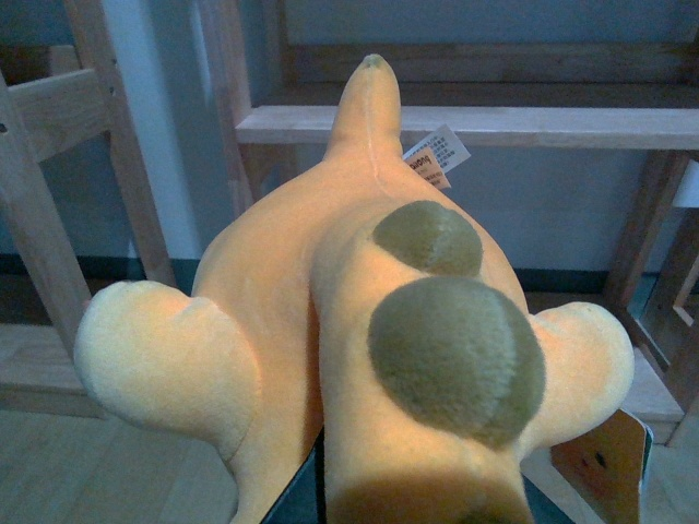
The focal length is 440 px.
the orange-yellow plush toy at <362, 317> depth estimate - 6.8 cm.
the spot at pixel <679, 436> distance from viewpoint - 65.1 cm.
farther from viewpoint the wooden shelf board at <567, 124> vs the spot at pixel <258, 414> - The wooden shelf board at <567, 124>.
the spot at pixel <424, 347> observed depth - 5.8 cm.
the spot at pixel <204, 369> depth (from camera) - 11.6 cm.
spatial distance the orange-yellow plush toy at <362, 317> to the wooden shelf board at <567, 124> - 49.5 cm.
